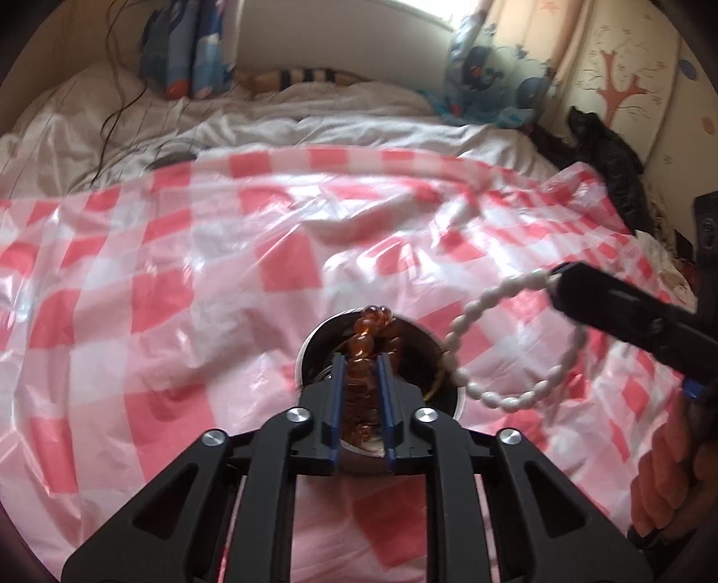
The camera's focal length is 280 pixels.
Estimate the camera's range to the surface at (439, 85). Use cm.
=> 82.5
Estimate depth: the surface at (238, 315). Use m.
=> 0.177
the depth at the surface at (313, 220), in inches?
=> 10.2
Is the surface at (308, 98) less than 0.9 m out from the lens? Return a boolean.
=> True
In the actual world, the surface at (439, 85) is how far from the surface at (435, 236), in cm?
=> 91.5
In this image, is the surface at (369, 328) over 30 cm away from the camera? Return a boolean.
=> False
